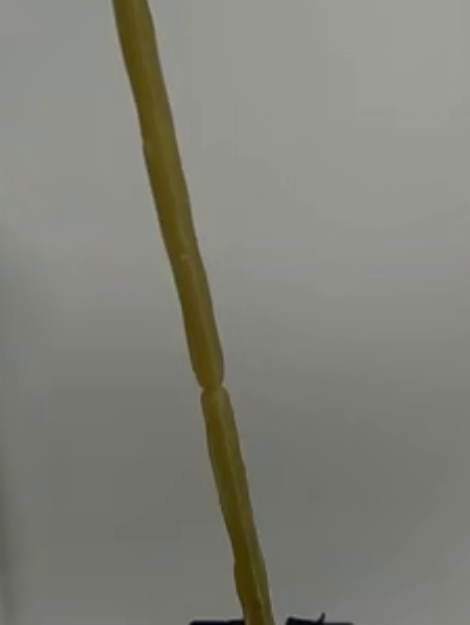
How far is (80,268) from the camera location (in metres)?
0.41

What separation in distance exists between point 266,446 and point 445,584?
0.14 metres

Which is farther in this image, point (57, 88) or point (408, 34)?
point (408, 34)

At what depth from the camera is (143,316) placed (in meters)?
0.42

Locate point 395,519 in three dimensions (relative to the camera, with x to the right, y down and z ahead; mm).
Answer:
(92, 118, 476)

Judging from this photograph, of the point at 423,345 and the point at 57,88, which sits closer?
the point at 57,88

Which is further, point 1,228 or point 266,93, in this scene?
point 266,93

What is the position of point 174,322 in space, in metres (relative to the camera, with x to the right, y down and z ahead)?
(-0.031, 0.005, 0.429)

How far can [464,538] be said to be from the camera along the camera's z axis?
0.49 metres

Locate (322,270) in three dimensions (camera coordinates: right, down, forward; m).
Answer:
(0.050, -0.024, 0.468)

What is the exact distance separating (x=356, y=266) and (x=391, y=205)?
47 millimetres

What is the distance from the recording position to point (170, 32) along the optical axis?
1.444 ft

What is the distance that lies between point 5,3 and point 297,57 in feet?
0.55

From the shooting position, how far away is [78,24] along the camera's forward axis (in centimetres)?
42.0

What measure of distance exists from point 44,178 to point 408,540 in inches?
11.23

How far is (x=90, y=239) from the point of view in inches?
16.35

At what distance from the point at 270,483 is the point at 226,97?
21.3 cm

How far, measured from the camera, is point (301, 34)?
474 millimetres

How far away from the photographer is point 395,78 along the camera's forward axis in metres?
0.50

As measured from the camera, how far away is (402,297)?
0.49 metres

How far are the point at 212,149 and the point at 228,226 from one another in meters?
0.04
